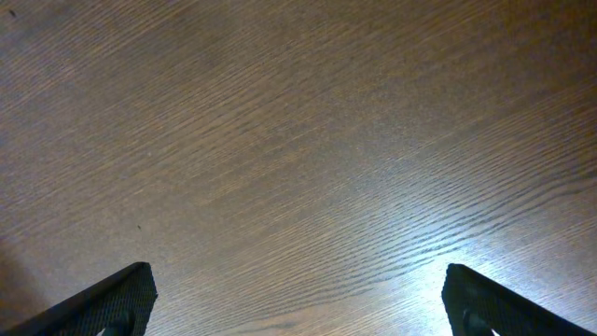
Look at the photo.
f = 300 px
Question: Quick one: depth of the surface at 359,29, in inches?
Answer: 9.0 inches.

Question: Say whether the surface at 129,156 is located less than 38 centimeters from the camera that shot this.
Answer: Yes.

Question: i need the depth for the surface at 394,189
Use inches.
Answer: 9.7 inches.

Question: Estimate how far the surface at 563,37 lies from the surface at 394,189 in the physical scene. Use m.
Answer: 0.169 meters.

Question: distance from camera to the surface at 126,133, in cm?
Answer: 24.5 centimeters.

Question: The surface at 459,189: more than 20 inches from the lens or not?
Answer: No.

